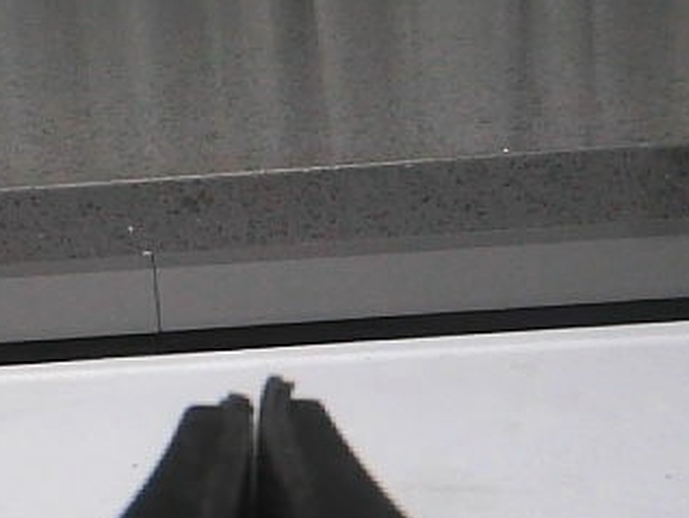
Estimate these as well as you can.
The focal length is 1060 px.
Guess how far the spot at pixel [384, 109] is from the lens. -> 23.2 inches
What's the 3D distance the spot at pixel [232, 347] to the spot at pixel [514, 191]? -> 6.5 inches
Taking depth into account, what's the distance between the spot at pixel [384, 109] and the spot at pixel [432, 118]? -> 1.3 inches
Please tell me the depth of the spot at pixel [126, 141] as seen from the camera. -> 21.8 inches
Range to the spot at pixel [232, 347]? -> 21.8 inches
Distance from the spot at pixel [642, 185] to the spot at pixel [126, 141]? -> 10.2 inches
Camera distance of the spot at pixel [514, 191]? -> 20.3 inches
